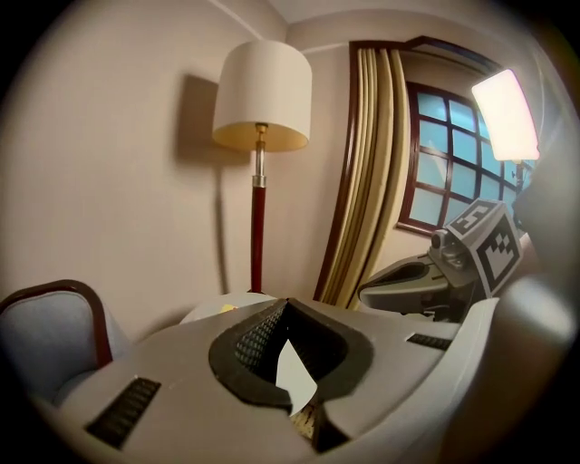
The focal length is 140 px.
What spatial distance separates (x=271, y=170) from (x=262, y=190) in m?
0.420

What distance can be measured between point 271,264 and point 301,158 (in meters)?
0.828

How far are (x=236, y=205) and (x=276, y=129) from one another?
0.529 metres

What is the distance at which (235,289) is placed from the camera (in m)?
1.050

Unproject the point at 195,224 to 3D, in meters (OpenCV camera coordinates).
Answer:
(-0.483, -0.032, 0.650)

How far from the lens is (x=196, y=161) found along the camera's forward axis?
0.559m

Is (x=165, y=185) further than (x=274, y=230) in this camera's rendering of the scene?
No

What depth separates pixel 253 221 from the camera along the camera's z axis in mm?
652

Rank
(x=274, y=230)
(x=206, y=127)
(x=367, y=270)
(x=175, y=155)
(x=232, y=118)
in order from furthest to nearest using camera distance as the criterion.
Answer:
1. (x=274, y=230)
2. (x=367, y=270)
3. (x=206, y=127)
4. (x=175, y=155)
5. (x=232, y=118)

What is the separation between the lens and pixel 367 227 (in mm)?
694

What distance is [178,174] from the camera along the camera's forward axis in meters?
0.508

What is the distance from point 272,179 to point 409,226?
1035mm

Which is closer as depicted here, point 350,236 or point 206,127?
point 206,127

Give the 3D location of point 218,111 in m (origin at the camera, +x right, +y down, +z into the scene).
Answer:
(-0.252, -0.450, 0.384)

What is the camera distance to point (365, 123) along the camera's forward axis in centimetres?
60.0

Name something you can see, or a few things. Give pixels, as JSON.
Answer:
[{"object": "bright rectangular light", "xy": [504, 112]}]

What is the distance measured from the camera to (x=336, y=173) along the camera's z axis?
722 mm

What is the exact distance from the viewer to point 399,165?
54.5cm
